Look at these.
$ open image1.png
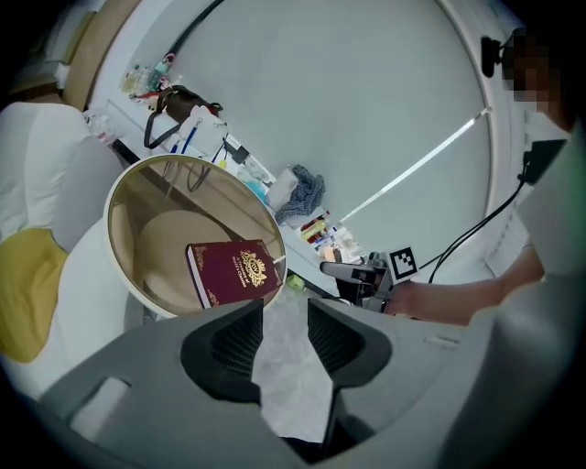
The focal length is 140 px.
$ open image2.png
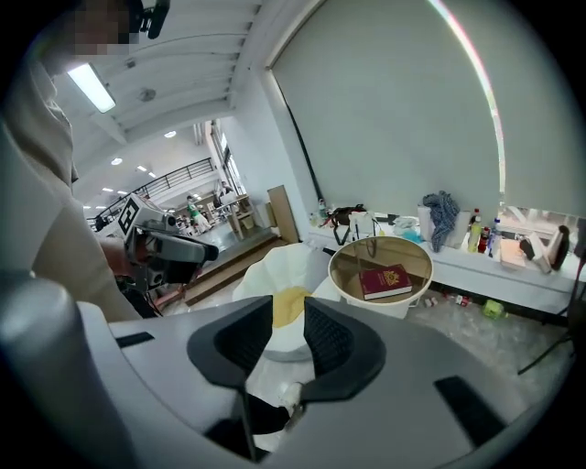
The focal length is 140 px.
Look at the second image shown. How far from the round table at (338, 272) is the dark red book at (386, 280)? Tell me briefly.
About 38 cm, straight-line.
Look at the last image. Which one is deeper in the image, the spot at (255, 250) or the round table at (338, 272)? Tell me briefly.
The spot at (255, 250), I'd say.
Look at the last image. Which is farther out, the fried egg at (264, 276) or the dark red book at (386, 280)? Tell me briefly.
The fried egg sits farther back.
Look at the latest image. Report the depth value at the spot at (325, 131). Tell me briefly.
123 cm or so.
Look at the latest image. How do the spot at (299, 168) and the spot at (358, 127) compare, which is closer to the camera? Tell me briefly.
The nearer one is the spot at (358, 127).
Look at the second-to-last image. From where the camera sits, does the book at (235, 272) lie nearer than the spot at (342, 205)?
yes
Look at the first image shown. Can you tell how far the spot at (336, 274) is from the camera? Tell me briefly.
About 26 cm.
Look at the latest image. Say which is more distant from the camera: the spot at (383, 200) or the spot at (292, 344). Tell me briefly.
The farther one is the spot at (383, 200).
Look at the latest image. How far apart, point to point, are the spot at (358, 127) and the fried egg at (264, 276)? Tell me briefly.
152 cm
